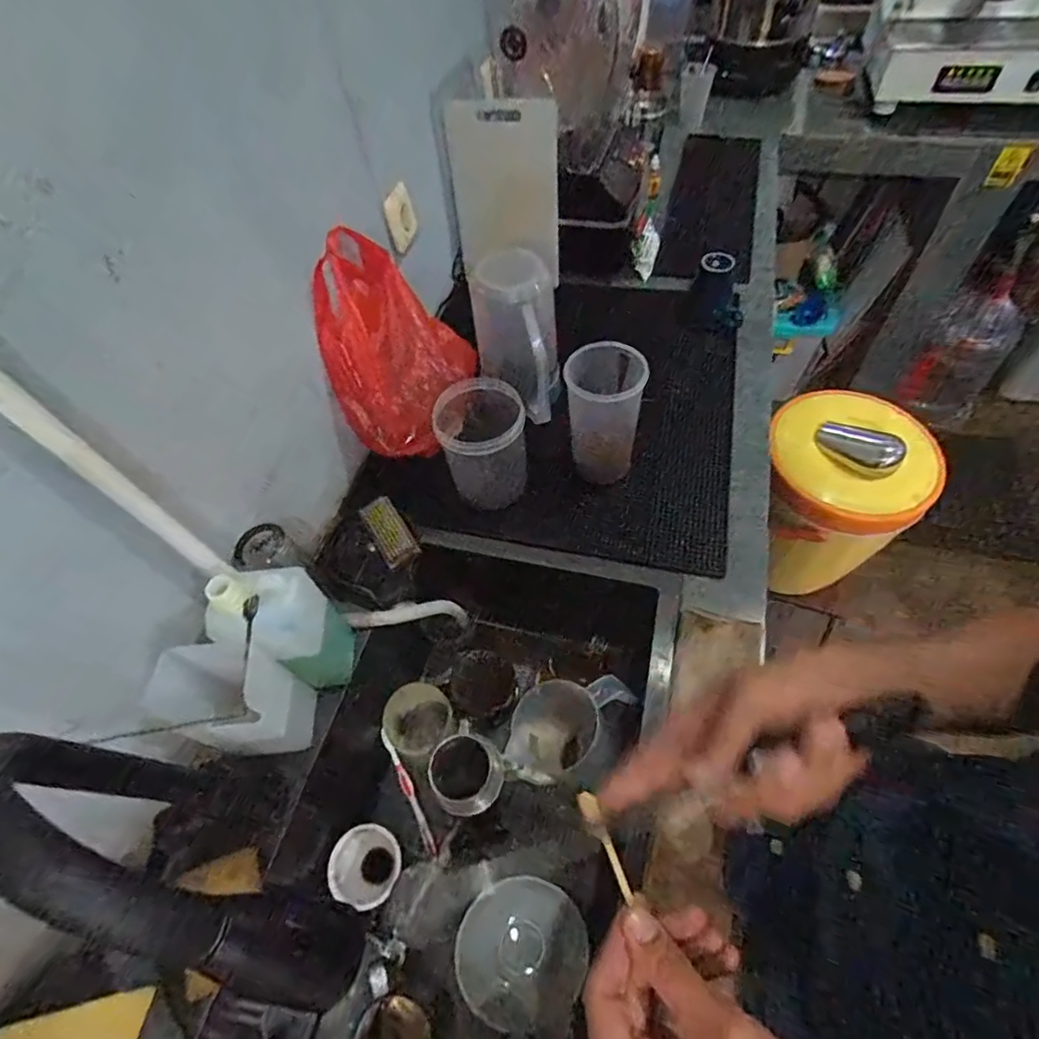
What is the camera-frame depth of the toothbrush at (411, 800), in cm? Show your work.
Edge pixels: (384, 728), (435, 858)
Real span across the view ~ 18.7 cm
Apparent span = sqrt((435 - 384)**2 + (858 - 728)**2) = 140 px
Focal length ~ 540 px
Distance from the camera = focal length * real span / apparent span = 540 * 18.7 / 140 = 72.1 cm
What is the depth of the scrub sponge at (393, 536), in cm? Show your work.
Edge pixels: (371, 501), (408, 563)
Real span across the view ~ 9.5 cm
Apparent span = sqrt((408 - 371)**2 + (563 - 501)**2) = 72 px
Distance from the camera = focal length * real span / apparent span = 540 * 9.5 / 72 = 71.2 cm
